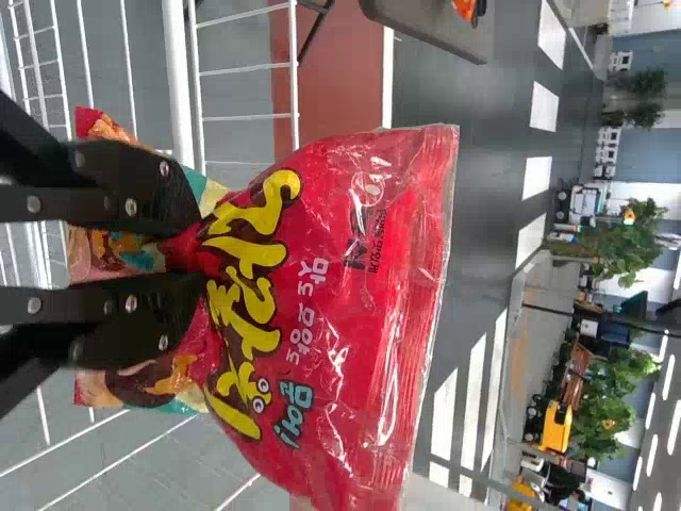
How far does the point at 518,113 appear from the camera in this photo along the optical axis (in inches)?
180.72

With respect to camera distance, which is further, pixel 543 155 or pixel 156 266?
pixel 543 155

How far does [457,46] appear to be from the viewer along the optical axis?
1080 millimetres

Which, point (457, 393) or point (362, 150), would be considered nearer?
point (362, 150)

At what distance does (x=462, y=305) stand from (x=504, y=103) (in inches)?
80.92

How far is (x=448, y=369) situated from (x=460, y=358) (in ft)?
0.911

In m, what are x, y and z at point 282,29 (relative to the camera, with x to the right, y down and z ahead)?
(-0.233, -0.835, 1.551)

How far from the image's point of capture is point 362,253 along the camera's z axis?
141mm

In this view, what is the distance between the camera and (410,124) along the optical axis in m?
2.609

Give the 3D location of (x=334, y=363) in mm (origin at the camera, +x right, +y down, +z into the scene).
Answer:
(-4, 37, 142)

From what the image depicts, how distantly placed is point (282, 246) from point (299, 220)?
11 millimetres

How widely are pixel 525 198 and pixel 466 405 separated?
2.654 meters

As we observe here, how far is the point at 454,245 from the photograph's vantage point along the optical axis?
3.543 metres

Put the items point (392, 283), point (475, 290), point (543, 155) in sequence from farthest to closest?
point (543, 155), point (475, 290), point (392, 283)

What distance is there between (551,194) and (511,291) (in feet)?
7.154

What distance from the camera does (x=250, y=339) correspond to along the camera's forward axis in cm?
15.7

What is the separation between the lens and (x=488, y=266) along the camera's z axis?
442.4 cm

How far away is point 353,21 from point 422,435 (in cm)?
318.8

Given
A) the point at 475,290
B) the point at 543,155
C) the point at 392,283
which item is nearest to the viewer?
the point at 392,283

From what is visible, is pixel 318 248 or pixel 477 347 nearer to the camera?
pixel 318 248

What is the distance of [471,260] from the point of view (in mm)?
3940

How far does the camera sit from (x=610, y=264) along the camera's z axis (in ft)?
21.790

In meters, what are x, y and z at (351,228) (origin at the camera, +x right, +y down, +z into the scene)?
(0.002, -0.008, 0.142)
